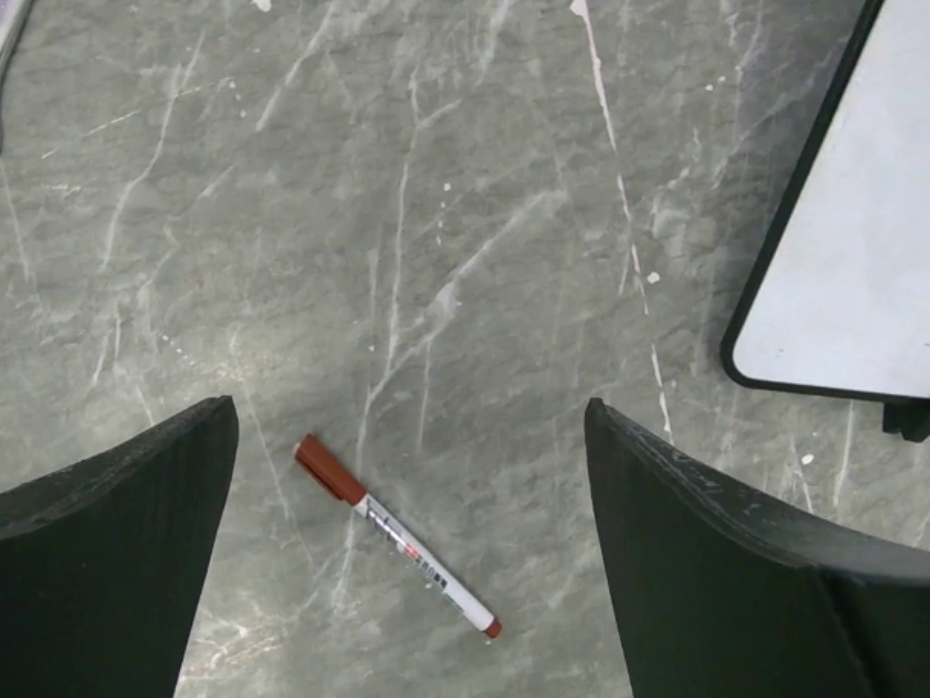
[request] How big is the gap between the gripper tips and the whiteboard at (917, 292)? [cm]
[reply] ~31.7 centimeters.
[request] Fingertips to the marker at (315, 455), what's the distance? [cm]
[reply] ~18.9 centimeters.
